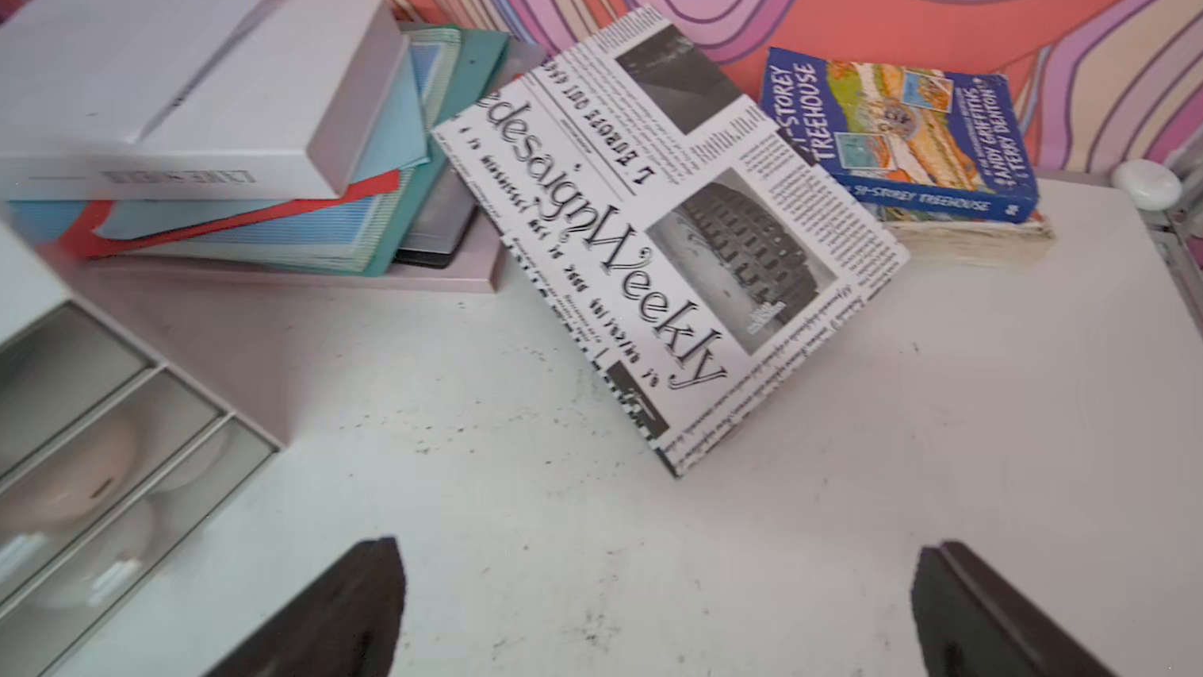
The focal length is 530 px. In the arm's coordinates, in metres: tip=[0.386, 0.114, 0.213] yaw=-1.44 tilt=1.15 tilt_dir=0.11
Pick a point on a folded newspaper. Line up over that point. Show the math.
Folded newspaper: pixel (676, 255)
Going straight down, the gripper lands at: (645, 675)
Gap right in the image ≈ 0.009 m
Gap up in the image ≈ 0.189 m
Image right, in the arm's axes = (cos(yaw), sin(yaw)) = (cos(-1.44), sin(-1.44)) = (0.130, -0.991)
Image up, in the arm's axes = (-sin(yaw), cos(yaw)) = (0.991, 0.130)
Move = gap right × image right + gap up × image up = 0.009 × (0.130, -0.991) + 0.189 × (0.991, 0.130) = (0.188, 0.016) m
New position = tip + move = (0.386, 0.114) + (0.188, 0.016) = (0.574, 0.130) m
Length of the move = √(0.188² + 0.016²) = 0.189 m
Lined up before the move (within 0.02 m)? 0.189 ≥ 0.02, so no
